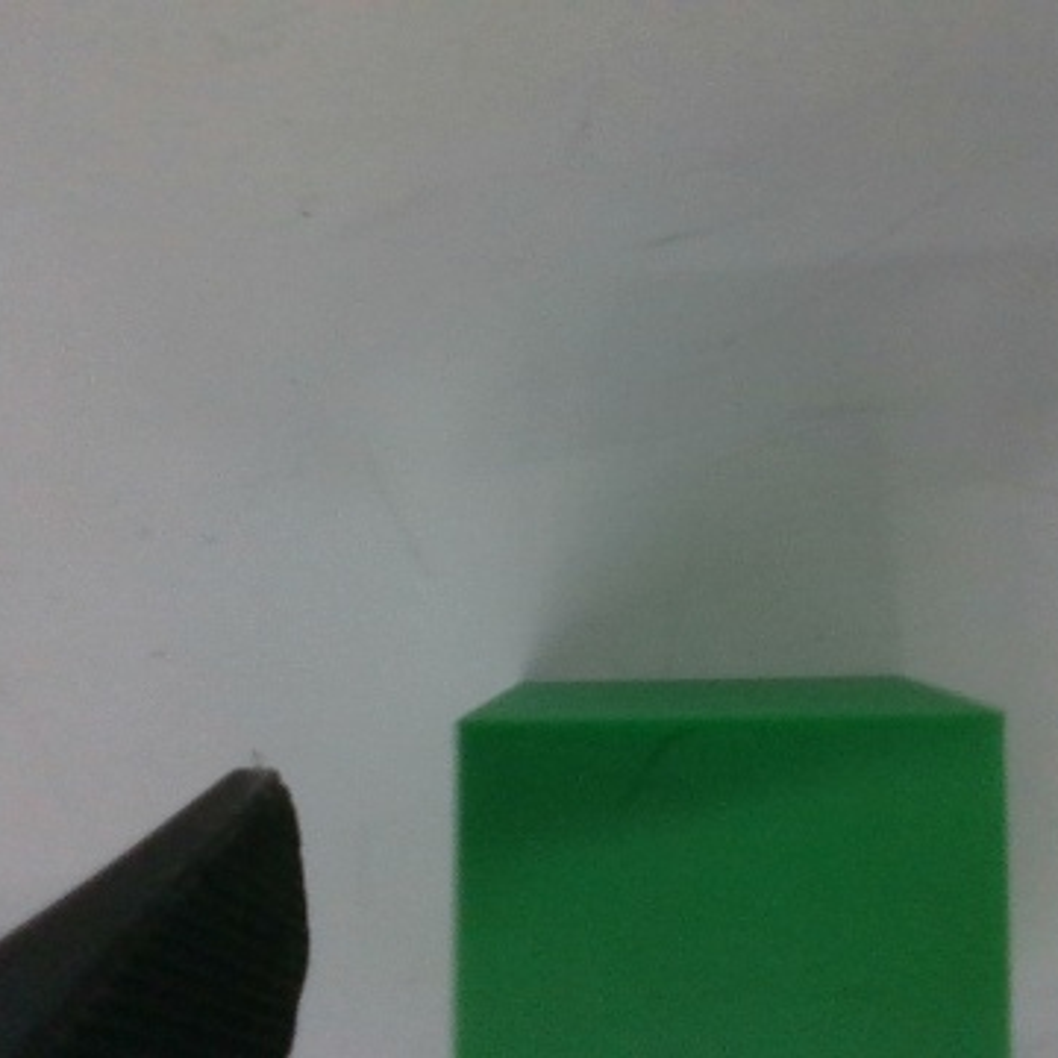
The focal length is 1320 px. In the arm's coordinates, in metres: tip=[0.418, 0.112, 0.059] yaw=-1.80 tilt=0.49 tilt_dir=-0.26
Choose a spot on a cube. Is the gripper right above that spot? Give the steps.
Cube: pixel (724, 865)
Going straight down, the gripper lands at: (694, 894)
Offset right in the image: about 0.001 m
Offset up in the image: about 0.002 m
Image right, in the arm's axes = (cos(yaw), sin(yaw)) = (cos(-1.80), sin(-1.80)) = (-0.227, -0.974)
Image up, in the arm's axes = (-sin(yaw), cos(yaw)) = (0.974, -0.227)
Move = offset right * image right + offset up * image up = 0.001 * (-0.227, -0.974) + 0.002 * (0.974, -0.227) = (0.002, -0.001) m
New position = tip + move = (0.418, 0.112) + (0.002, -0.001) = (0.420, 0.111) m
Length of the move = sqrt(0.002^2 + (-0.001)^2) = 0.002 m
Lined up (within 0.02 m)? 0.002 < 0.02, so yes
